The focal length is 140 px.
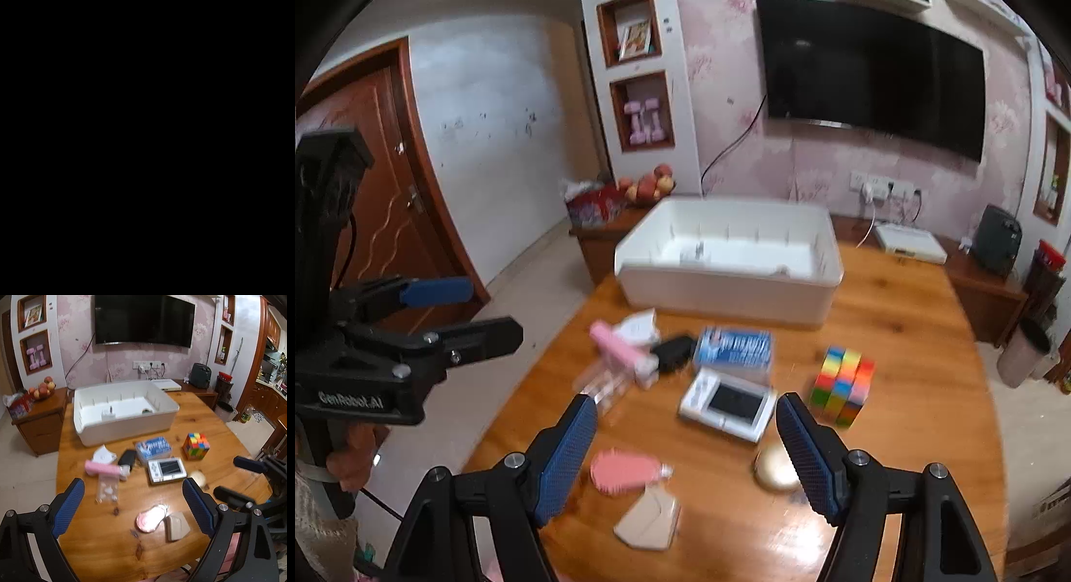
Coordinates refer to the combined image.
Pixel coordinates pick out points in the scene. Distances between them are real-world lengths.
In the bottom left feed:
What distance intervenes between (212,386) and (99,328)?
1.63 m

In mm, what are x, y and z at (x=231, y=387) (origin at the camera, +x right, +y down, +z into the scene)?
(1146, -662, 1404)

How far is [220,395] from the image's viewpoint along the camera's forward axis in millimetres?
1529

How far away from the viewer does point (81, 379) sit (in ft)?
3.80

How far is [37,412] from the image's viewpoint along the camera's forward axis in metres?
0.74

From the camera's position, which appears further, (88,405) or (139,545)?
(88,405)

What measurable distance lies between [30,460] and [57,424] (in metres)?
0.54

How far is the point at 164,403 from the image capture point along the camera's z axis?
1.523 feet

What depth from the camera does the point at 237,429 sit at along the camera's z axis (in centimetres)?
158.8

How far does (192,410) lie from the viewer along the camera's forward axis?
549 millimetres

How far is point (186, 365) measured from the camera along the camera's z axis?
4.817 ft

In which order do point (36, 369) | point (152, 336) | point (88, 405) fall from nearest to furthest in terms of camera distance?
point (88, 405) → point (36, 369) → point (152, 336)

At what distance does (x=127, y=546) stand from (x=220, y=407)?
159.4cm

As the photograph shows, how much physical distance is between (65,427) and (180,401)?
49.1 centimetres

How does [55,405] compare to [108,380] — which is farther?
[108,380]

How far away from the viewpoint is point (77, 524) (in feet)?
0.69

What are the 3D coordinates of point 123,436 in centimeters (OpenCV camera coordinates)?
(-5.5, -0.5, 38.0)
